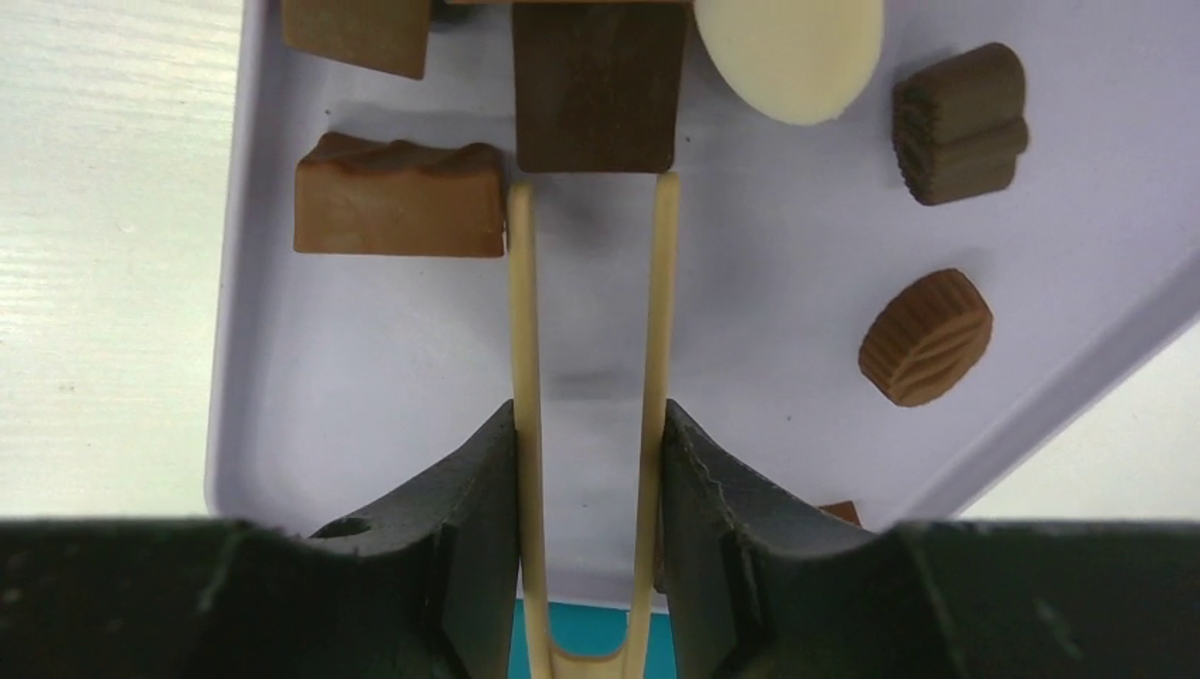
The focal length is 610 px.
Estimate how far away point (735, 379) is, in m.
0.165
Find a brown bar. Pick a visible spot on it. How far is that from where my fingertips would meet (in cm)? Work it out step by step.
Where the fingertips would meet: at (590, 410), depth ~ 15.0 cm
Brown bar: at (394, 198), depth ~ 10.2 cm
Forward = object depth - fingertip depth = 10.2 - 15.0 = -4.8 cm
Right of the fingertips ~ -3.2 cm
Down from the fingertips ~ -4.1 cm
Total distance = sqrt(forward**2 + right**2 + down**2) = sqrt((-4.8)**2 + (-3.2)**2 + (-4.1)**2) = 7.1 cm
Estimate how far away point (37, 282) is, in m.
0.125
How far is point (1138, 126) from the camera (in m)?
0.130
